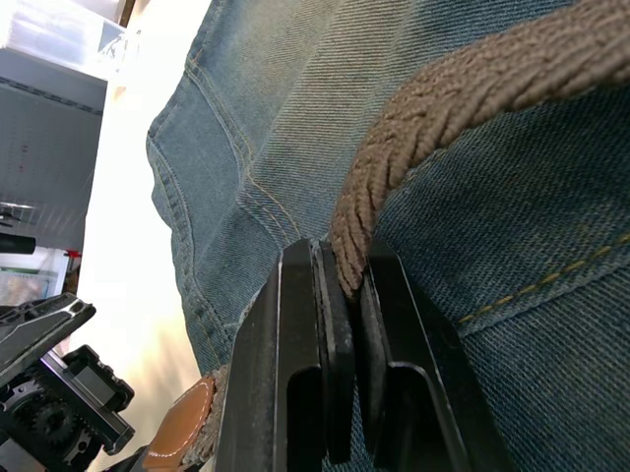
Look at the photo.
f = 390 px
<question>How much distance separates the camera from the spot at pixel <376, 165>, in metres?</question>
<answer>0.073 metres</answer>
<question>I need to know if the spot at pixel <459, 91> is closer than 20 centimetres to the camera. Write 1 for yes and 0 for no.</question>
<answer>1</answer>
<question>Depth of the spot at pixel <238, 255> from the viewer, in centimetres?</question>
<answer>15.2 centimetres</answer>
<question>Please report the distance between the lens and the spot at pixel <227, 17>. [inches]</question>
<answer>9.5 inches</answer>
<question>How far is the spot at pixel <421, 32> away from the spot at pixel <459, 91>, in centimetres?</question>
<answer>5.0 centimetres</answer>
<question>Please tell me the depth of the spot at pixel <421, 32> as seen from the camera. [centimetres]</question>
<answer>10.5 centimetres</answer>
